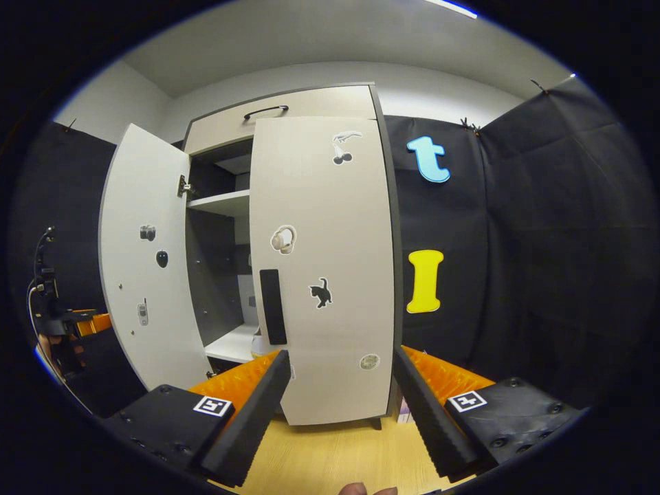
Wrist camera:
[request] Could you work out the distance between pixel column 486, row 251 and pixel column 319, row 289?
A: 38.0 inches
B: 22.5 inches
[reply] A
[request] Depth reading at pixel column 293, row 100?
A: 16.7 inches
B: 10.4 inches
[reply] A
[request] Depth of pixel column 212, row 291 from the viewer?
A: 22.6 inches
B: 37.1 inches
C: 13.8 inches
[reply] A
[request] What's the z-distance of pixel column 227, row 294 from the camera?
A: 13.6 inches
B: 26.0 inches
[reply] B
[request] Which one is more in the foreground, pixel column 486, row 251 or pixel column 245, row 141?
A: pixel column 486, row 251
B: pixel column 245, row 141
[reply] B
